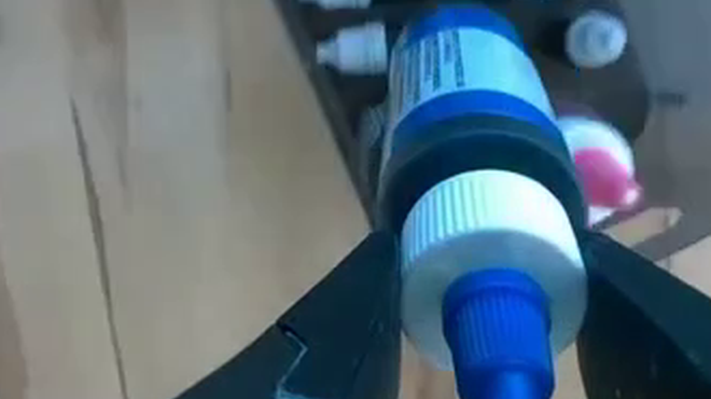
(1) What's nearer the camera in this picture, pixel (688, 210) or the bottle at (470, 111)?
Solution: the bottle at (470, 111)
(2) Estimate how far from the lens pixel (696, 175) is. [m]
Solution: 0.288 m
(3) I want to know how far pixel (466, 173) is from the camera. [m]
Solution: 0.103 m
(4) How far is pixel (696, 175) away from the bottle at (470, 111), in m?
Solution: 0.216 m
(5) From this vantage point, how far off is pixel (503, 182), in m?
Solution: 0.099 m
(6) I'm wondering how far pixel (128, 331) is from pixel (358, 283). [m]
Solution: 0.217 m
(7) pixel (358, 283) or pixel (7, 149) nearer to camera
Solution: pixel (358, 283)
